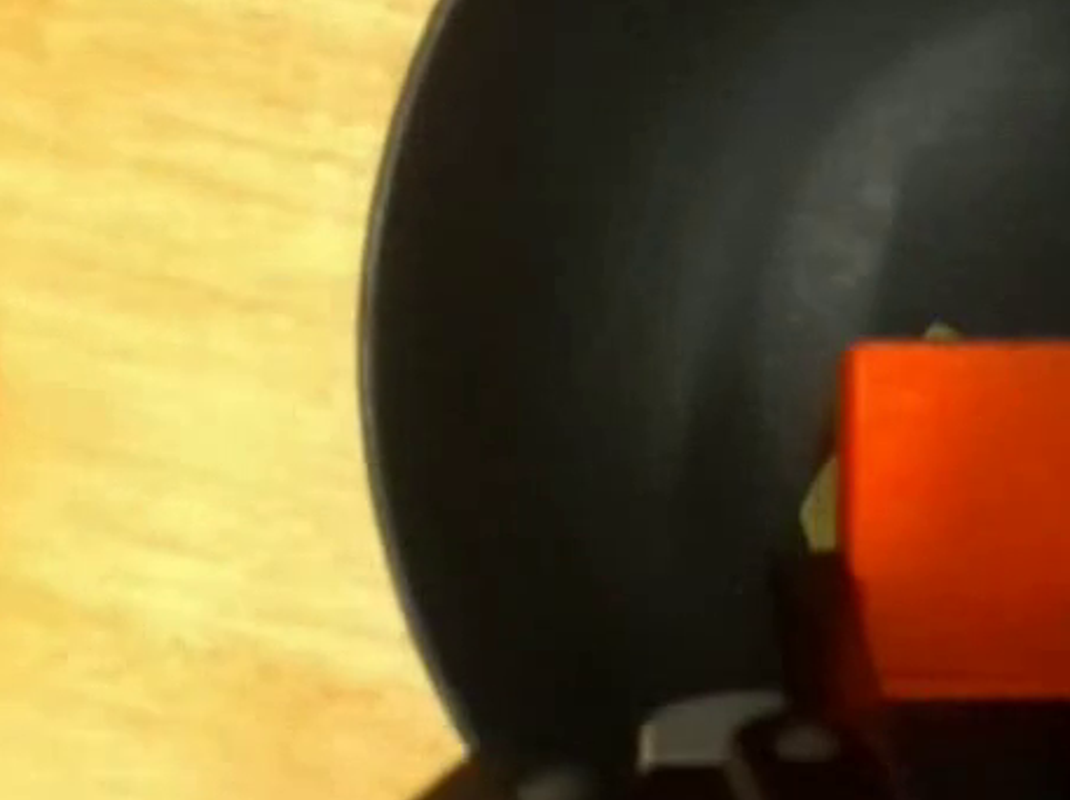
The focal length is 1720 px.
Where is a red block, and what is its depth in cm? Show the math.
Position in the image: (1000, 433)
Endpoints: (997, 342), (997, 698)
Apparent size = 698 - 342 = 356 px
Physical size ~ 3.4 cm
Distance from the camera = focal length * physical size / apparent size = 1720 * 3.4 / 356 = 16.4 cm
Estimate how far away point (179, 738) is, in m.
0.27
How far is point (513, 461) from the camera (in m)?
0.20
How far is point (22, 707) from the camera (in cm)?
26.9
